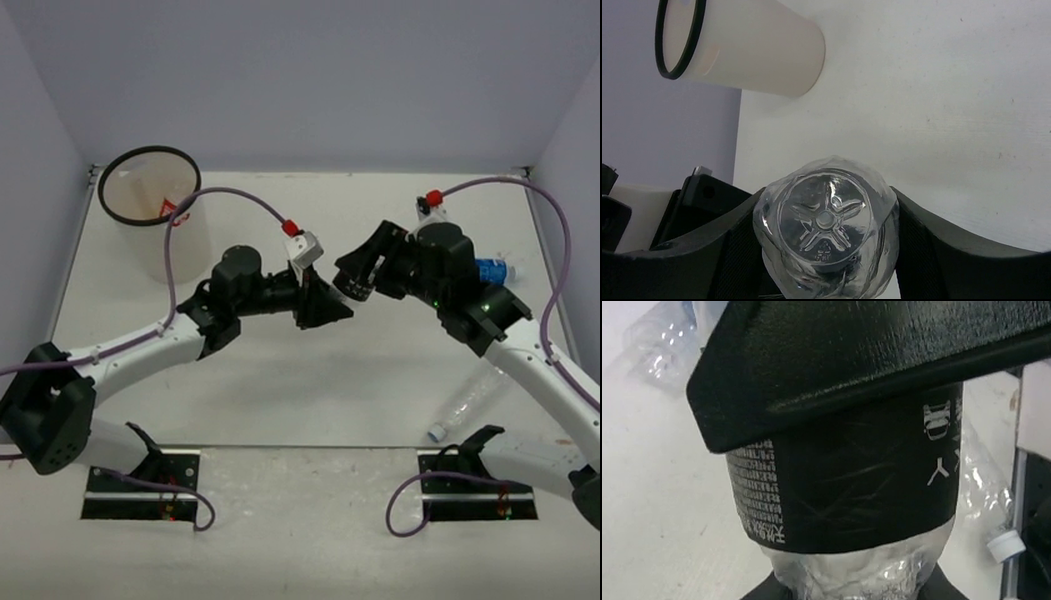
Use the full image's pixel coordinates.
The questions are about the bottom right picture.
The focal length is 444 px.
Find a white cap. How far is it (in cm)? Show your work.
Position in the image: (1006, 547)
Endpoints: (991, 554), (1020, 538)
Span in the image = √((1020 - 991)² + (554 - 538)²) = 33 px
Physical span ≈ 3.1 cm
Depth = focal length × physical span / span in the image = 444 × 3.1 / 33 = 41.7 cm
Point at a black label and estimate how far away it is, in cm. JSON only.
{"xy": [845, 488], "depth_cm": 8.7}
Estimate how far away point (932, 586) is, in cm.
10.8
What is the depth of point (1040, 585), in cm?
44.7
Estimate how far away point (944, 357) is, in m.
0.07
